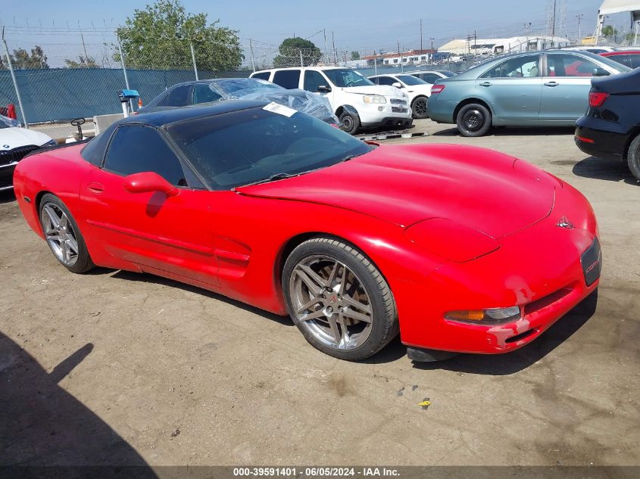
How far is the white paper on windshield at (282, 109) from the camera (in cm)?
409.4
